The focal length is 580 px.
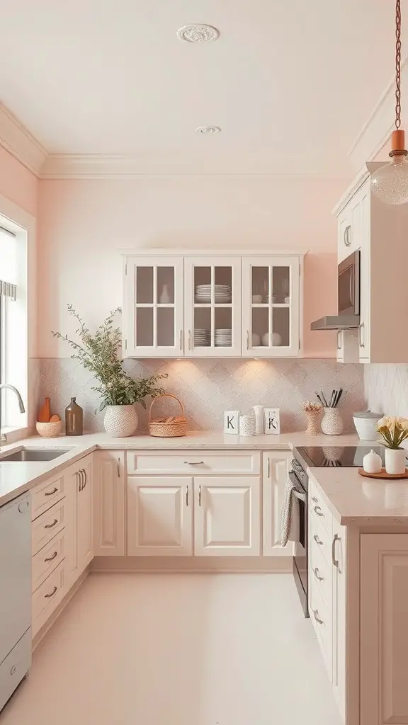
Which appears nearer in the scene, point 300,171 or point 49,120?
point 49,120

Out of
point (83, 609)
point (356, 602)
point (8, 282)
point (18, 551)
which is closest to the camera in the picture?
point (356, 602)

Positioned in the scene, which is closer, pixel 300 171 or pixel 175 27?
pixel 175 27

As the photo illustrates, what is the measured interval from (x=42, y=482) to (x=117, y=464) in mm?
1090

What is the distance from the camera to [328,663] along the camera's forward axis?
2.40 m

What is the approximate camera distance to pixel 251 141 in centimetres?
399

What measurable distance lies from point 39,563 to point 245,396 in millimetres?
2128

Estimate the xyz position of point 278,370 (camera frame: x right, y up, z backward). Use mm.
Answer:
(567, -62, -4473)

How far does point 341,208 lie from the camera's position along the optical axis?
11.6 feet

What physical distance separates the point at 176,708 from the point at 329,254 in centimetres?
321

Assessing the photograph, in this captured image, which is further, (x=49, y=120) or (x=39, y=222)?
(x=39, y=222)

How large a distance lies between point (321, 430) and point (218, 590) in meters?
1.36

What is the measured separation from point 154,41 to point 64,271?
2.08 m

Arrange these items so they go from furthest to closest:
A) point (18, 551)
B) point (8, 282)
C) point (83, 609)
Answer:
point (8, 282)
point (83, 609)
point (18, 551)

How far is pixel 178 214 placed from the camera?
445cm

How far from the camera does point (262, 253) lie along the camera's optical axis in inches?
163

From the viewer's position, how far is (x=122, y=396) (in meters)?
4.20

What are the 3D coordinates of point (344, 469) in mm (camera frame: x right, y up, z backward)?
(690, -526, -2865)

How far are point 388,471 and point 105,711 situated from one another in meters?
1.57

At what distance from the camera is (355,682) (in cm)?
201

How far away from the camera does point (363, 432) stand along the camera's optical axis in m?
3.98

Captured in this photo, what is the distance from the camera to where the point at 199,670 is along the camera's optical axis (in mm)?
2742

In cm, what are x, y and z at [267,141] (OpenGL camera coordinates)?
(43, 151, -398)
